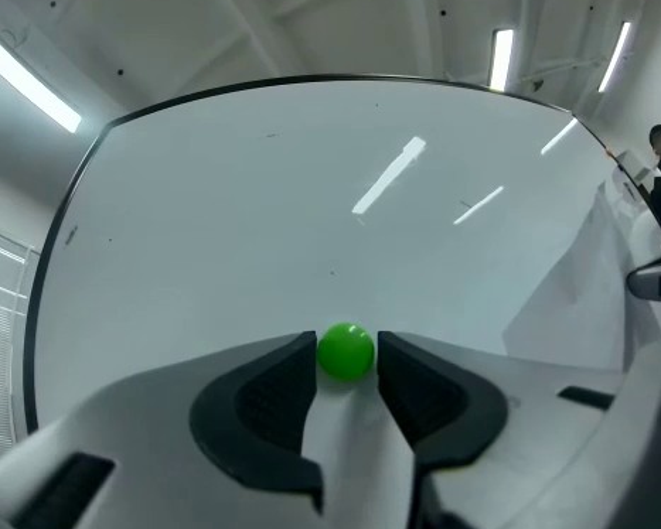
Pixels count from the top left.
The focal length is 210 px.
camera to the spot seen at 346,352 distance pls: Roughly 0.113m.
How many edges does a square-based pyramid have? Eight edges
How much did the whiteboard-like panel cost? I can't tell its price from the photo.
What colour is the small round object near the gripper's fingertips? It is bright green.
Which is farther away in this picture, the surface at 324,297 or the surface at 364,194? The surface at 364,194.
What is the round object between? The two black gripper fingers
